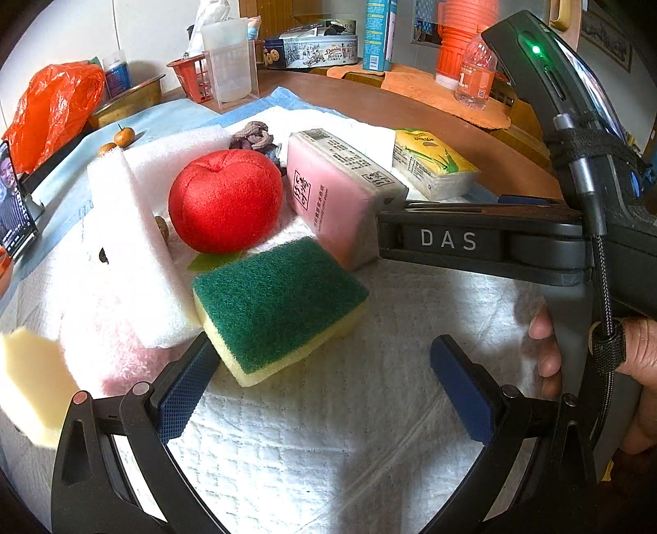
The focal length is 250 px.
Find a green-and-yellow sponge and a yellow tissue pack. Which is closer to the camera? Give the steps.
Green-and-yellow sponge: pixel (279, 304), depth ~ 8.3 cm
Yellow tissue pack: pixel (431, 162), depth ~ 15.1 cm
Compare the depths: 8.3 < 15.1
Closer to the camera: green-and-yellow sponge
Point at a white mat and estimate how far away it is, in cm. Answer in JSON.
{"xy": [370, 452], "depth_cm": 8.4}
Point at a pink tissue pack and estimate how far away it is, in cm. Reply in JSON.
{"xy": [337, 193], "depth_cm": 10.9}
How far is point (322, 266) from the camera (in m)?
0.099
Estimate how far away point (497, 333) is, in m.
0.112
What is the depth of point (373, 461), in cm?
8.1
